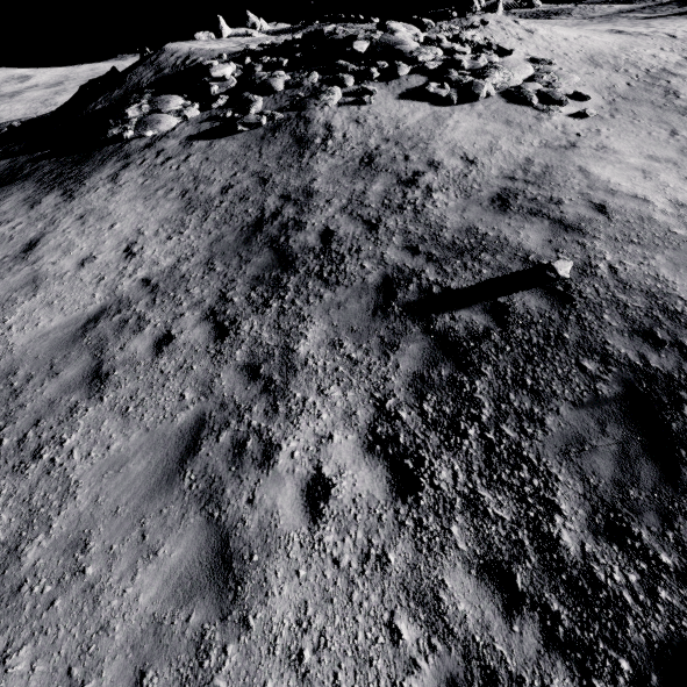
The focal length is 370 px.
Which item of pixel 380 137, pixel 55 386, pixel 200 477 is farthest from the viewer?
pixel 380 137

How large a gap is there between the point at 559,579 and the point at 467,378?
2512 millimetres

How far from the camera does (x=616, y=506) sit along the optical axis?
4.07 metres

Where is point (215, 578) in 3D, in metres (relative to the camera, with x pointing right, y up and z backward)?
(-1.28, -2.35, -3.71)

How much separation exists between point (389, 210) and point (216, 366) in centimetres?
549

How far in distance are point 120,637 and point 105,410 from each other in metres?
3.16

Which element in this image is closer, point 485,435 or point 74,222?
point 485,435

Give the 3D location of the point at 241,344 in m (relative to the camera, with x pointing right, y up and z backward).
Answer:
(-1.76, -0.02, -6.34)

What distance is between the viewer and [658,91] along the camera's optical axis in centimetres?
1411

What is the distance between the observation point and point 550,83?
46.3ft

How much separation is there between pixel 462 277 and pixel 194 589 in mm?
6110

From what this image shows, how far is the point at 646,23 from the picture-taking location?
3132cm

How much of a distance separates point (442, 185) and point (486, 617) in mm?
8911

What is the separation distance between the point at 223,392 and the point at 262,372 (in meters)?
0.64

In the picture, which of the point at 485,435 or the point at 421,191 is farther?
the point at 421,191

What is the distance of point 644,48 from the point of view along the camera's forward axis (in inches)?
749

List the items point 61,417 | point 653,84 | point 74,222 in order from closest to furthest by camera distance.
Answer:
1. point 61,417
2. point 74,222
3. point 653,84

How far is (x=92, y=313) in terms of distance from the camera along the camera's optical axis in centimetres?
750

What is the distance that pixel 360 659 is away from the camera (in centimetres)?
318

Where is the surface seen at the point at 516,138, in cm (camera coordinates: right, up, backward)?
(525, 622, -1137)

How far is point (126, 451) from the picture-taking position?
16.5 feet

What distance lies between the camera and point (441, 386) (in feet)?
17.6
